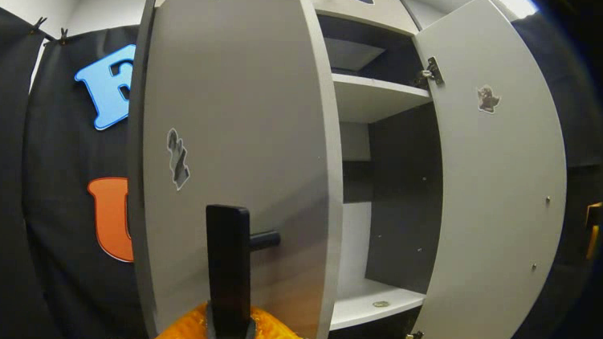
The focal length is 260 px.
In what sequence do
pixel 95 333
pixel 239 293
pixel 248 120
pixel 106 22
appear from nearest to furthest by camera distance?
pixel 239 293
pixel 248 120
pixel 95 333
pixel 106 22

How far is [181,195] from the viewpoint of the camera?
0.198 meters

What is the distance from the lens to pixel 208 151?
0.585ft

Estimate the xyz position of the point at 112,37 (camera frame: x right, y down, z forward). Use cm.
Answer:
(-62.1, -58.1, 62.5)

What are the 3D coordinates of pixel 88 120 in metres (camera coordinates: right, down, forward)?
(-0.630, -0.198, 0.575)

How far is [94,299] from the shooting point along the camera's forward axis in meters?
0.505

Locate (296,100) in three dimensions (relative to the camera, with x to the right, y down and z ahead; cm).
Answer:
(-0.1, -4.3, 13.6)

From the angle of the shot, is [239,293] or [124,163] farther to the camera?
[124,163]

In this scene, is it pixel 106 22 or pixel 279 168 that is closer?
pixel 279 168

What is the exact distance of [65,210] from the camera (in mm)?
504

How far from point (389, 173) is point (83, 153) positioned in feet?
2.776

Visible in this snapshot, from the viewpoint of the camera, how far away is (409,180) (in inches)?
20.17

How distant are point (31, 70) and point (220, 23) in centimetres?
85.4

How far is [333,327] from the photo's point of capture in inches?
13.75

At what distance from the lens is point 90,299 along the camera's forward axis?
499mm

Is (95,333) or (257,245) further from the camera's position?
(95,333)

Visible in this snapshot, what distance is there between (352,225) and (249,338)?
56.8 cm

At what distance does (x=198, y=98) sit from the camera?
0.620ft

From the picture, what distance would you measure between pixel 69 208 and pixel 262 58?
0.765 m

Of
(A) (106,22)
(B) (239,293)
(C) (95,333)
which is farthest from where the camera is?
(A) (106,22)

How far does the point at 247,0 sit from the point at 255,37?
5.0 cm

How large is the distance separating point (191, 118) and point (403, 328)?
57.7 cm

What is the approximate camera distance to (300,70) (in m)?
0.134
